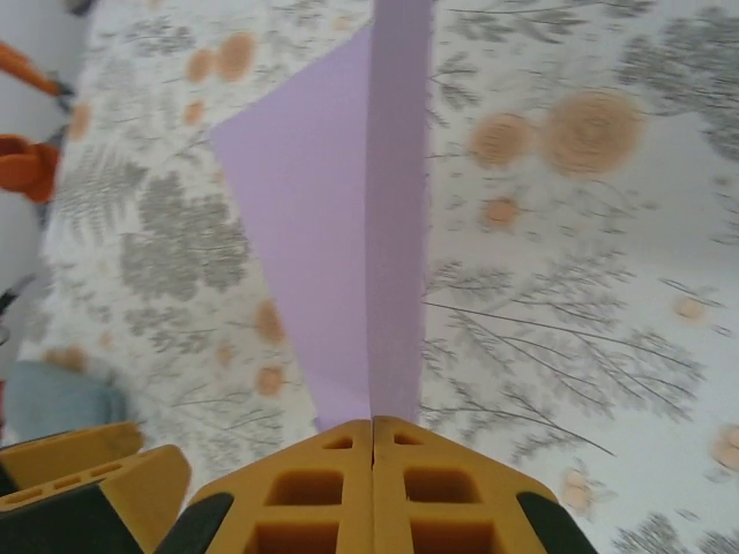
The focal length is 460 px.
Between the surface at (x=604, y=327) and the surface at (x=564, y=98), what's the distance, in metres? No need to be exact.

0.11

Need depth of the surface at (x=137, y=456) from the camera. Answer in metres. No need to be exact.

0.17

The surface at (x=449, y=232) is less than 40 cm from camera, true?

Yes.

